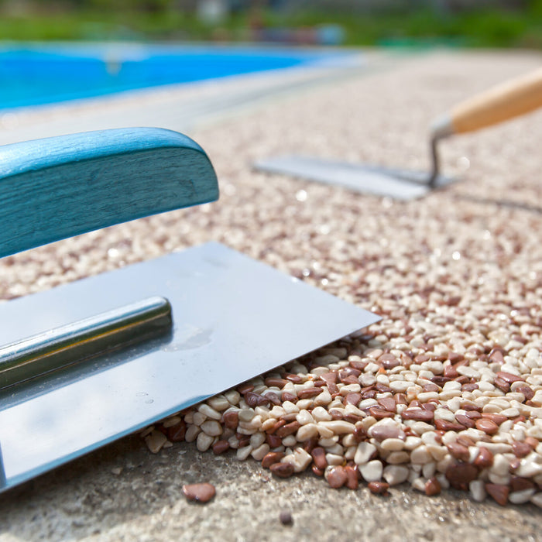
The longest side of the decorative pebble @ x=199, y=492 is approximately 1 centimeter.
